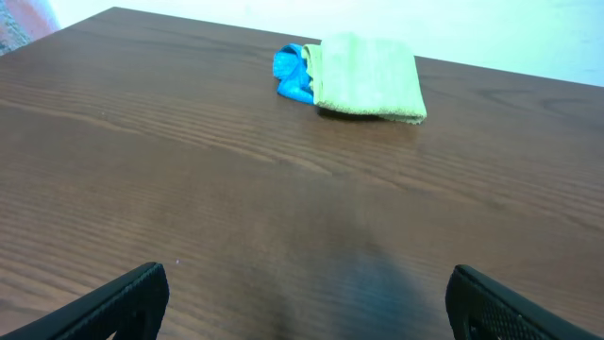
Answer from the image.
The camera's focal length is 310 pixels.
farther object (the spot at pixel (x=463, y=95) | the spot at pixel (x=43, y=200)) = spot at pixel (x=463, y=95)
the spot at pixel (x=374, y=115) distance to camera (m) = 0.412
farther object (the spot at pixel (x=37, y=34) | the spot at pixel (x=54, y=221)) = spot at pixel (x=37, y=34)
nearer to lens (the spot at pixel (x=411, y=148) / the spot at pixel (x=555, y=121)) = spot at pixel (x=411, y=148)
